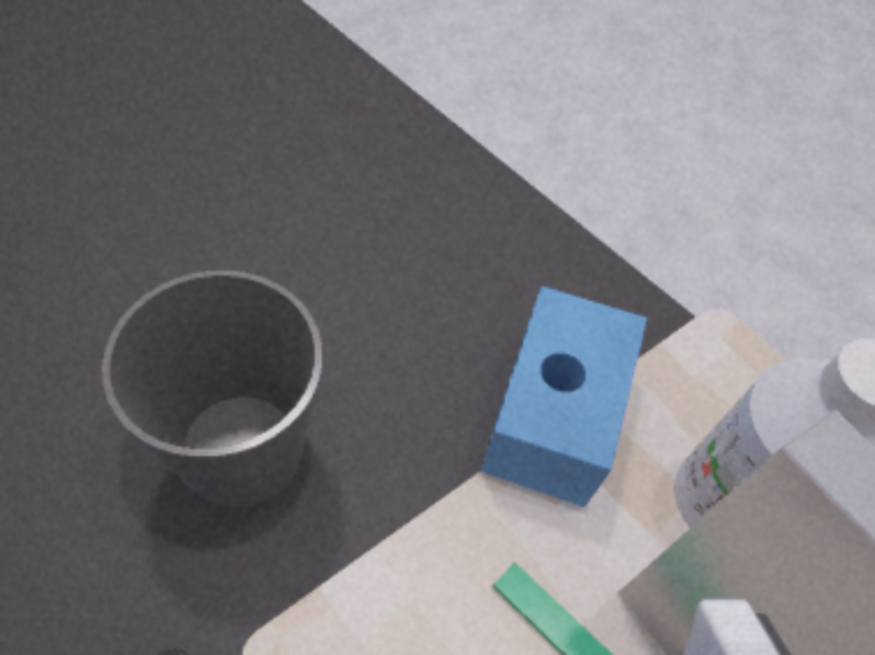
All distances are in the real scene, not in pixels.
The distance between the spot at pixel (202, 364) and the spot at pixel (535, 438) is 167mm.
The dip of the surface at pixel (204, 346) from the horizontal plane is 81°.
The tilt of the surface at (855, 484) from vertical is 90°.
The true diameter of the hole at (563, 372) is 22mm.
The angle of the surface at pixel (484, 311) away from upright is 90°.
